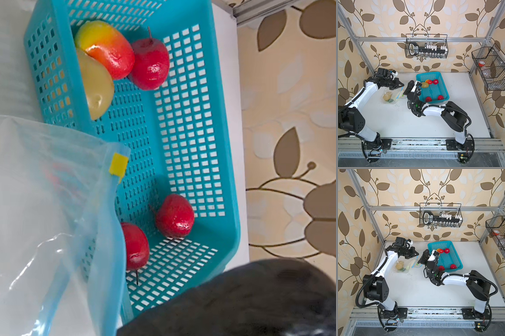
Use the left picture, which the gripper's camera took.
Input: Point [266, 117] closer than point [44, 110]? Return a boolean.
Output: false
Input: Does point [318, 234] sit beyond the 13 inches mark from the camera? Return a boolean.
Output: true
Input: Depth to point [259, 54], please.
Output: 32.3 inches
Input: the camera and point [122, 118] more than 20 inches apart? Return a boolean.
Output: false
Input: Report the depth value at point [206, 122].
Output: 17.7 inches
